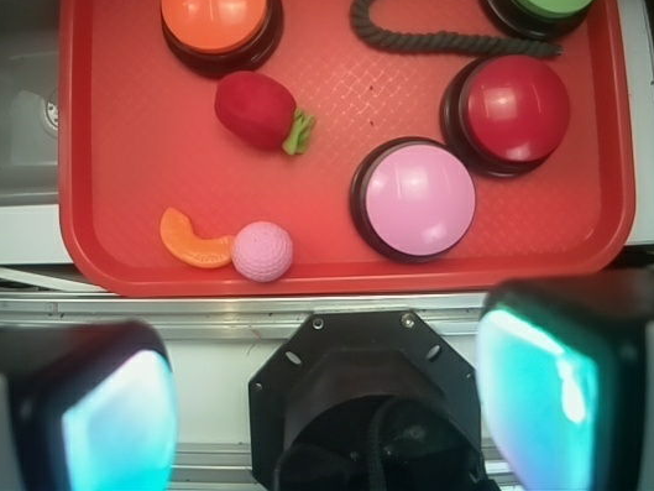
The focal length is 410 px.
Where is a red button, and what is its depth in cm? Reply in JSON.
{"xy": [517, 108], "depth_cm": 26.0}
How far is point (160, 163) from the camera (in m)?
0.290
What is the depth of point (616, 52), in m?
0.285
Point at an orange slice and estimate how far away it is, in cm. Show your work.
Location: (189, 241)
Opposite edges: (160, 226), (230, 260)
Size in the image = sqrt((230 - 160)**2 + (260 - 226)**2) = 78 px
Real size ~ 5.5 cm
Depth = focal length * real size / size in the image = 410 * 5.5 / 78 = 28.9 cm
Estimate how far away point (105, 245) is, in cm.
29.0
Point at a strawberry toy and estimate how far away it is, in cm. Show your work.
Location: (255, 109)
Opposite edges: (216, 89), (309, 135)
Size in the image = sqrt((309 - 216)**2 + (135 - 89)**2) = 104 px
Real size ~ 6.6 cm
Depth = focal length * real size / size in the image = 410 * 6.6 / 104 = 26.0 cm
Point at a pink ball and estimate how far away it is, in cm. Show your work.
Location: (262, 251)
Opposite edges: (231, 252), (293, 252)
Size in the image = 293 - 231 = 62 px
Real size ~ 4.1 cm
Depth = focal length * real size / size in the image = 410 * 4.1 / 62 = 27.1 cm
